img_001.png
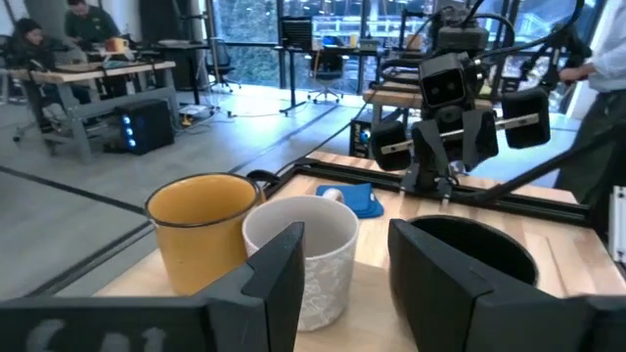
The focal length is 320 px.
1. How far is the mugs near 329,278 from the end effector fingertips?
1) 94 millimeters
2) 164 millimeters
2)
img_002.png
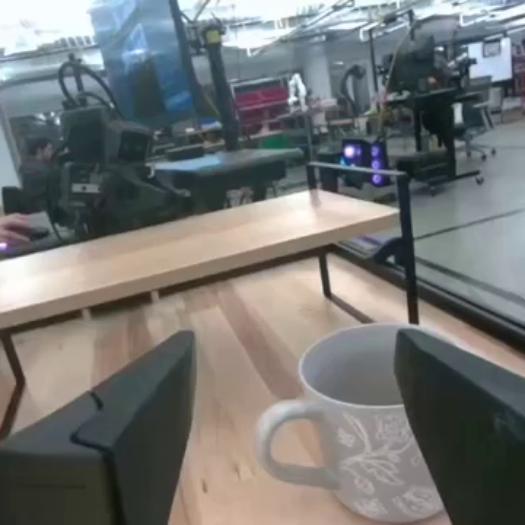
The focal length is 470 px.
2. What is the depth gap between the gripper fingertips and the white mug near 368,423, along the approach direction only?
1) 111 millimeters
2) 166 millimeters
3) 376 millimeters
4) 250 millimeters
1)
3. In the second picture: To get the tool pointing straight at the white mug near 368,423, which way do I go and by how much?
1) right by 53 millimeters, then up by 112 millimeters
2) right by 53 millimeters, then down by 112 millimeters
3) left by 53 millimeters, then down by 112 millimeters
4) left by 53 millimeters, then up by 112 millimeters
2)
